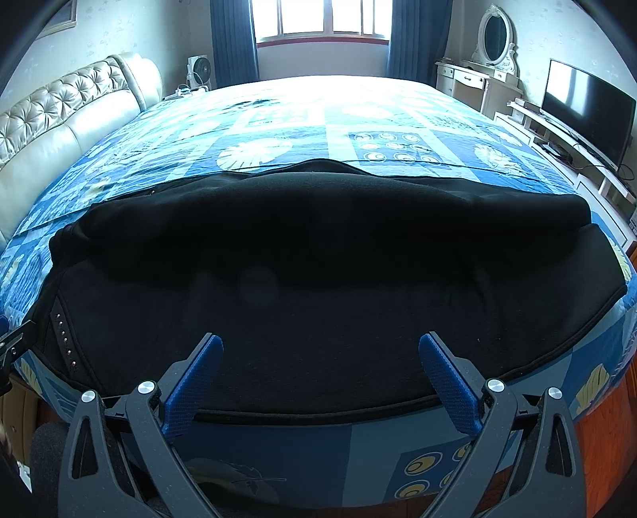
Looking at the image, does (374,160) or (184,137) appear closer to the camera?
(374,160)

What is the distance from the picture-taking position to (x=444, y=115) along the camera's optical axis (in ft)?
1.814

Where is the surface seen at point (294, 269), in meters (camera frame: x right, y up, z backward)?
(-0.021, -0.002, -0.180)

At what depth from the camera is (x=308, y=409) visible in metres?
0.119

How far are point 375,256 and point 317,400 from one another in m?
0.114

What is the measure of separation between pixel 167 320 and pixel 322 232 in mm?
140

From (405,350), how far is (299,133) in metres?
0.407

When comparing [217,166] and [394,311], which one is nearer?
[394,311]

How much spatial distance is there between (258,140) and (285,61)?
9.150 ft

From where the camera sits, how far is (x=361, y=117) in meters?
0.470

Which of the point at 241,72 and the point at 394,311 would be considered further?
the point at 241,72

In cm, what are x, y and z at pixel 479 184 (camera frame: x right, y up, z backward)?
(20.5, 10.7, -25.6)

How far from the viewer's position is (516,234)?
0.198 meters

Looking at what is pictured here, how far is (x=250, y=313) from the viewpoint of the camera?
0.518ft

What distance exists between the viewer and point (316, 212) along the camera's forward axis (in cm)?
19.0

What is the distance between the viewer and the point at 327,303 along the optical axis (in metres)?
0.163

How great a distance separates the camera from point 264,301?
16.4 cm

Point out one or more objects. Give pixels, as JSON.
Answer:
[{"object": "oval mirror", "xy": [494, 52]}, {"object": "fan", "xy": [198, 72]}, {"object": "TV", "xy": [585, 108]}]
